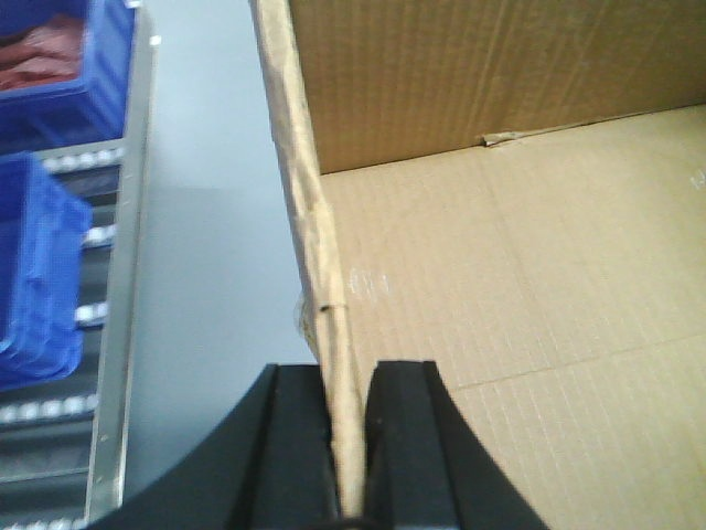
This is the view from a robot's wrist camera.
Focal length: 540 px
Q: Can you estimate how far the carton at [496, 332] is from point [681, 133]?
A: 19.8cm
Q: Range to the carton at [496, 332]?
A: 30.0cm
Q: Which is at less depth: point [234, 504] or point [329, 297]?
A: Point [234, 504]
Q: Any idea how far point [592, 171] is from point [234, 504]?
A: 33.2cm
